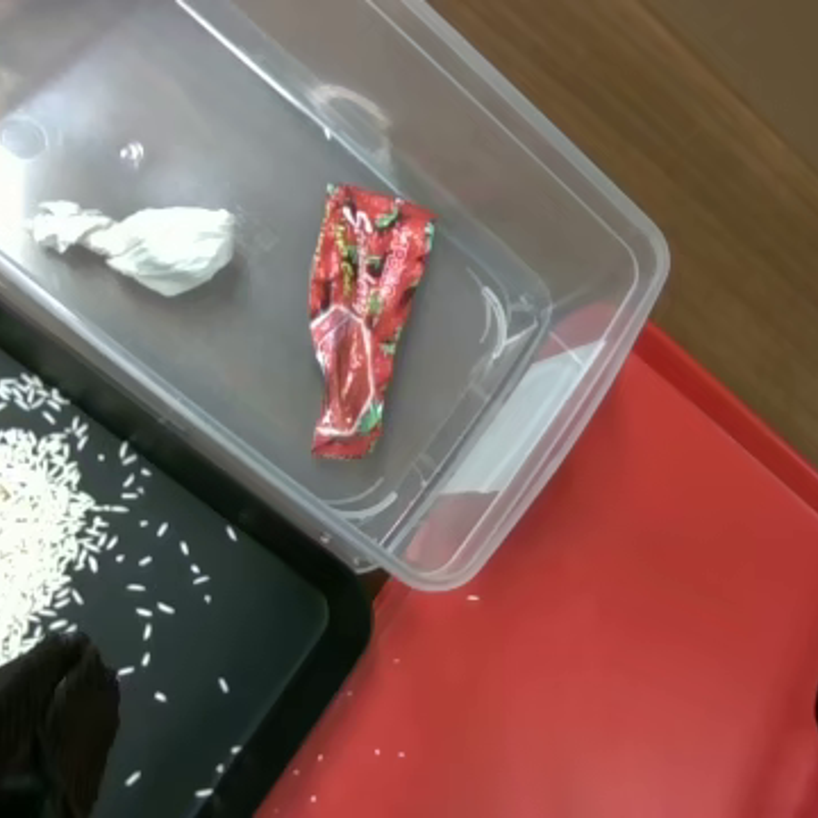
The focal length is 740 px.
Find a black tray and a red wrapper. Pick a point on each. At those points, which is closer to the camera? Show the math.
Black tray: pixel (276, 635), depth ≈ 31.9 cm
Red wrapper: pixel (378, 230), depth ≈ 36.4 cm
Depths: 31.9 < 36.4
Answer: black tray
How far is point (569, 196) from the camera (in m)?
0.32
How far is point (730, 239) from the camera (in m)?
0.48
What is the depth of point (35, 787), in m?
0.08
